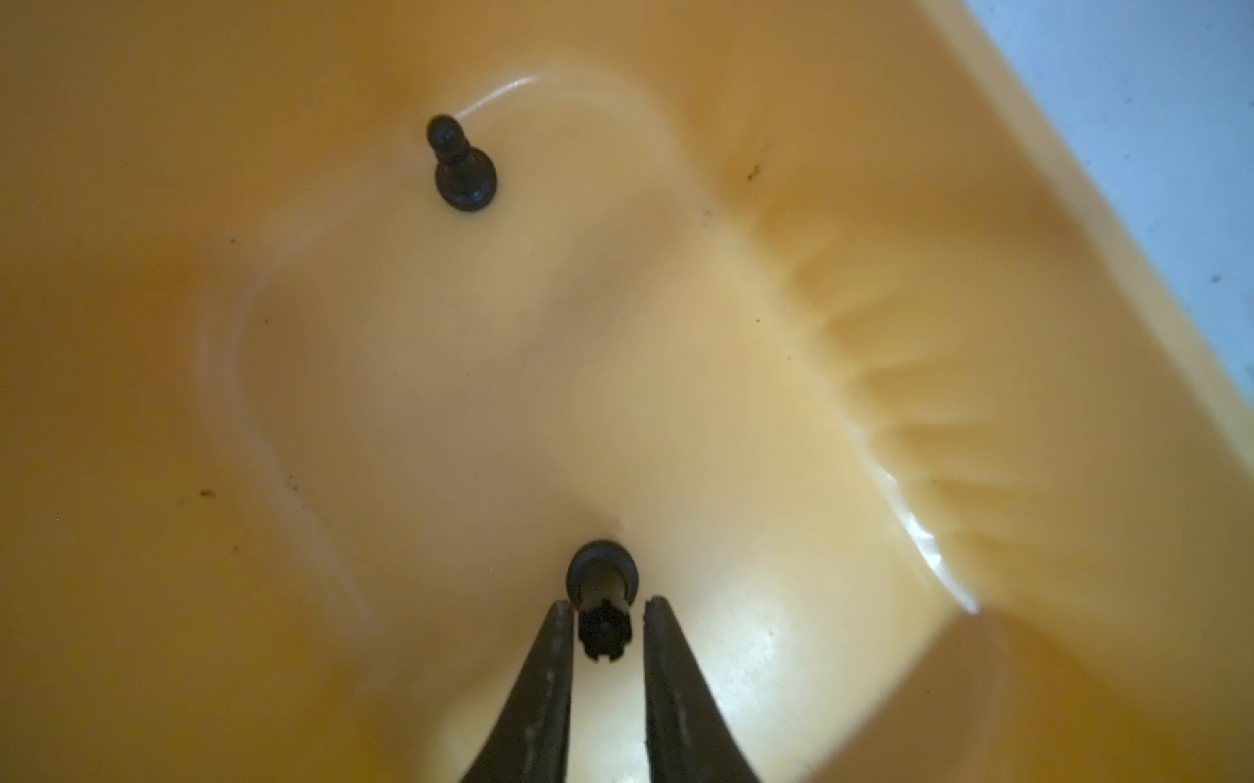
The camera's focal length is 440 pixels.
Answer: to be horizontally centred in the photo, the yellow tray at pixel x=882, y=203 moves left.
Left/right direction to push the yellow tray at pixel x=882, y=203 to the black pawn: left.
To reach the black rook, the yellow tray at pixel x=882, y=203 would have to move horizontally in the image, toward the left.
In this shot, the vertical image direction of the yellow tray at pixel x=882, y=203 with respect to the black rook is up.
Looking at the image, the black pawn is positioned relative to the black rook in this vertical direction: up.
